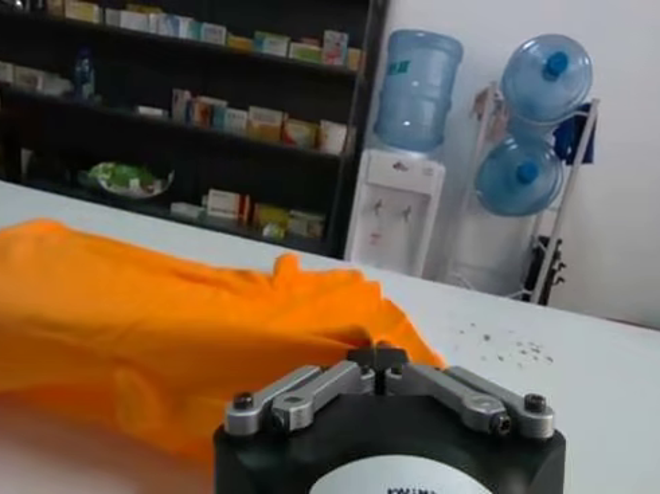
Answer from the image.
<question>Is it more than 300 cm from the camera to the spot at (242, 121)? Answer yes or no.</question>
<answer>no</answer>
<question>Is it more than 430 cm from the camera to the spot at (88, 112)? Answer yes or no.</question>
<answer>no</answer>
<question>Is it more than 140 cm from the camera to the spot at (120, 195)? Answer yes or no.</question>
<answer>yes</answer>
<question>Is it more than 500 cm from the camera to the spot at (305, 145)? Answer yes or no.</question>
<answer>no</answer>
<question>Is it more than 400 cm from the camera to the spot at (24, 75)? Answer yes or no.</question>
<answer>no</answer>
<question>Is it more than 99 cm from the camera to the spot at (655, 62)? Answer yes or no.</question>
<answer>yes</answer>
